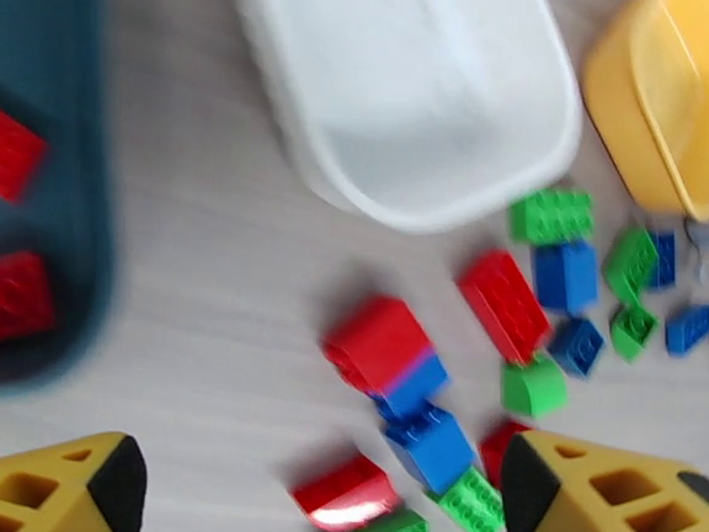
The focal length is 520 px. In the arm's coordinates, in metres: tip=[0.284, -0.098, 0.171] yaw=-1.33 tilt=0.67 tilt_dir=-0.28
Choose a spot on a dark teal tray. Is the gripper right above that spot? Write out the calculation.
Dark teal tray: at (95, 106)
Spot straight below the gripper: (185, 350)
Error right in the picture ≈ -0.046 m
Error up in the picture ≈ 0.099 m
Picture right, in the arm's axes = (cos(yaw), sin(yaw)) = (cos(-1.33), sin(-1.33)) = (0.238, -0.971)
Picture up, in the arm's axes = (-sin(yaw), cos(yaw)) = (0.971, 0.238)
Move = error right × picture right + error up × picture up = -0.046 × (0.238, -0.971) + 0.099 × (0.971, 0.238) = (0.085, 0.068) m
Goal = tip + move = (0.284, -0.098) + (0.085, 0.068) = (0.369, -0.030) m
Distance to move = √(0.085² + 0.068²) = 0.109 m
Lined up (within 0.02 m)? 0.109 ≥ 0.02, so no
